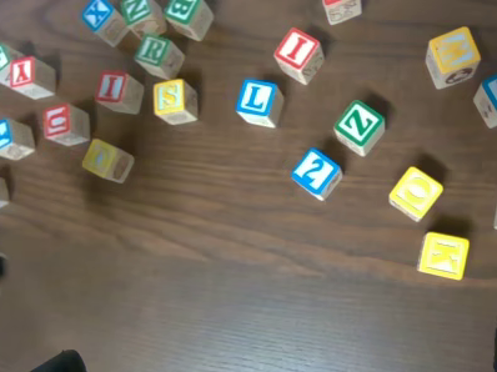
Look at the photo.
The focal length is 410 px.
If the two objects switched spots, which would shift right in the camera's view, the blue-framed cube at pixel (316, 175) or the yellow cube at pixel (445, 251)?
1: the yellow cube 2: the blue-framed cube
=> 2: the blue-framed cube
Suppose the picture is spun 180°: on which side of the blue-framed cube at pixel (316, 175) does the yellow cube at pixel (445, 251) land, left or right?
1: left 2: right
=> 1: left
